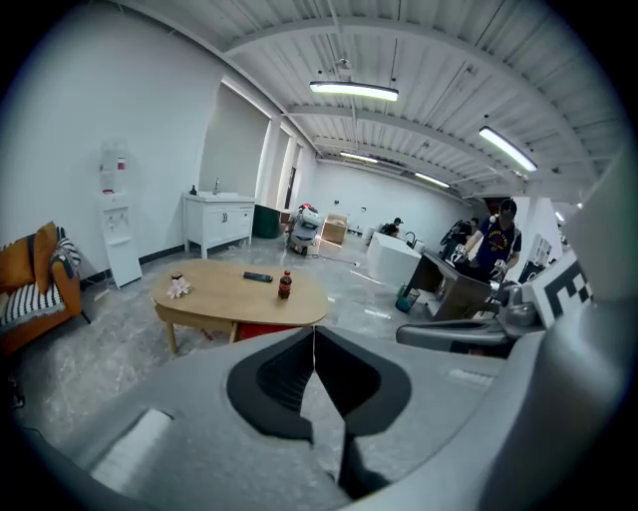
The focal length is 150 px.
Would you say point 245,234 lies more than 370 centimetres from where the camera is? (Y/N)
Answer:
N
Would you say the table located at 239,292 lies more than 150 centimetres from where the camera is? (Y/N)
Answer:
N
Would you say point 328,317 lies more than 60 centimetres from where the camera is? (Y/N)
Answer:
Y
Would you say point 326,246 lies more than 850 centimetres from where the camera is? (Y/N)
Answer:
N
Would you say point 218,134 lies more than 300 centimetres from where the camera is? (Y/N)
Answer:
N
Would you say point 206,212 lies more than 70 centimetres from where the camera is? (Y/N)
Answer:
Y
